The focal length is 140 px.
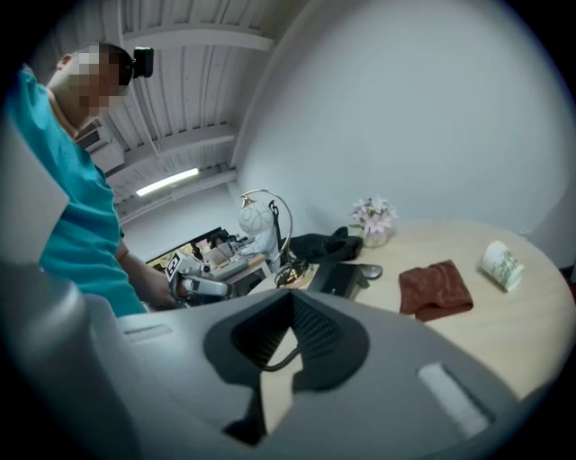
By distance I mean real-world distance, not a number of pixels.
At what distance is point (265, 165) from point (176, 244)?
308.3 cm

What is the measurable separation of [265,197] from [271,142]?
3.299 ft

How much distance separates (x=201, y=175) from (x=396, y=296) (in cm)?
411.0

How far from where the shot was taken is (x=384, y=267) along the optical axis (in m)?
0.353

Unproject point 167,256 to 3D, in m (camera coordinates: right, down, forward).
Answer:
(-3.286, 0.828, 2.927)

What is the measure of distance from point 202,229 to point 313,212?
3.101 meters

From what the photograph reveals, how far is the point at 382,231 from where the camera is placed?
0.406 meters

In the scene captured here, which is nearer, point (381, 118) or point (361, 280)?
point (361, 280)

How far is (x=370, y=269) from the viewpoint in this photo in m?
0.349

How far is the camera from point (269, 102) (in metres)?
1.306

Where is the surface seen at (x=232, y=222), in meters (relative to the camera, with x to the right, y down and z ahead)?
(-1.575, -0.102, 3.628)

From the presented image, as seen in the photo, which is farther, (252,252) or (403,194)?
(252,252)

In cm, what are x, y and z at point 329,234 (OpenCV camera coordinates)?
(46.9, 9.3, 154.1)

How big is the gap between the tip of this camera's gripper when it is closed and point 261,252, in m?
1.232

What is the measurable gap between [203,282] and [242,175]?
119.66 inches

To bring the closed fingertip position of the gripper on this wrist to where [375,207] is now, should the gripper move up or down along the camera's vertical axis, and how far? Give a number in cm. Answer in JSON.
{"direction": "up", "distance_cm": 11.8}

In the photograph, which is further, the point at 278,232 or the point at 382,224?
the point at 278,232

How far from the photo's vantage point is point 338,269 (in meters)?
0.329

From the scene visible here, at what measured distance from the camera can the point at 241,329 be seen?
0.206 feet

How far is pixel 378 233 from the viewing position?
448 mm

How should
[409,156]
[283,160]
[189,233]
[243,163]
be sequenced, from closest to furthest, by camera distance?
[409,156], [283,160], [243,163], [189,233]

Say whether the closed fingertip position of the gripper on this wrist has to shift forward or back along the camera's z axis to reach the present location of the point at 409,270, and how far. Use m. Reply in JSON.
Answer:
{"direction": "forward", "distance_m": 0.147}

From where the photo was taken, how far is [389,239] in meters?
0.483

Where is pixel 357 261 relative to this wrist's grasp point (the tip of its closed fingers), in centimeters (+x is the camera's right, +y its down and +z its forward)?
(25.3, 7.7, 34.7)

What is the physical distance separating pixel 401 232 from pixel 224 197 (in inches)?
154.01

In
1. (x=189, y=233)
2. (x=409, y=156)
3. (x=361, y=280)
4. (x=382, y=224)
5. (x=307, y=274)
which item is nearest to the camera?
(x=361, y=280)

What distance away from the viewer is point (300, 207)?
1.773m
